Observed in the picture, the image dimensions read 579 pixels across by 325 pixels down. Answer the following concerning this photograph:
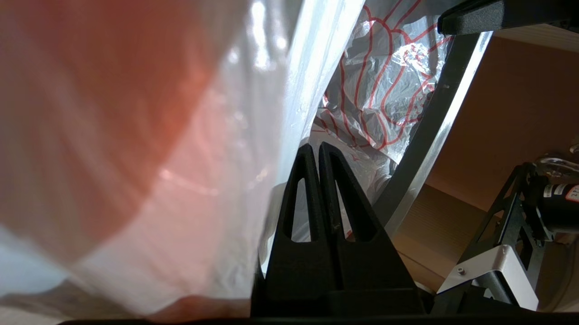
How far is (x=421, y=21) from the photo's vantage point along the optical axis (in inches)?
8.47

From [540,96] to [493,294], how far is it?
0.809 m

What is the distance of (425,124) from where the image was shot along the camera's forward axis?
0.236 metres

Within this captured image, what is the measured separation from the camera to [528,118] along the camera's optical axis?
1.022 m

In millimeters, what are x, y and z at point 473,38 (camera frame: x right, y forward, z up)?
(140, 220, 97)

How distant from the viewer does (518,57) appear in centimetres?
94.5

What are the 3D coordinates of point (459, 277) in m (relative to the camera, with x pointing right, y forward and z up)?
(0.286, 0.489, -0.186)

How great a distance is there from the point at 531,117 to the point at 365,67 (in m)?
1.108

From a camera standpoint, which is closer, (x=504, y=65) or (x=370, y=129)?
(x=370, y=129)

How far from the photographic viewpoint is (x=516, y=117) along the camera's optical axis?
1.052 meters

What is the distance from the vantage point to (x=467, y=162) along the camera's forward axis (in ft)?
4.186

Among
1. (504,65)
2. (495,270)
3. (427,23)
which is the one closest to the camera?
(427,23)

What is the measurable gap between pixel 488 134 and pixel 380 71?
46.74 inches

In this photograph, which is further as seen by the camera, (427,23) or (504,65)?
(504,65)

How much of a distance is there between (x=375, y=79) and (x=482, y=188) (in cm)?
131.2

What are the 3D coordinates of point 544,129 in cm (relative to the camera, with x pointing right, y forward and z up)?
(86.7, 98.8, 12.5)

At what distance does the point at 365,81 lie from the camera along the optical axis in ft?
0.725

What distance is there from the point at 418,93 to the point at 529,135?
1.109 meters

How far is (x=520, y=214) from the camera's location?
0.578 metres

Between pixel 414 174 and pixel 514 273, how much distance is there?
0.416m

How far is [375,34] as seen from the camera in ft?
0.704

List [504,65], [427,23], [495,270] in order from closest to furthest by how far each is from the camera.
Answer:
1. [427,23]
2. [495,270]
3. [504,65]
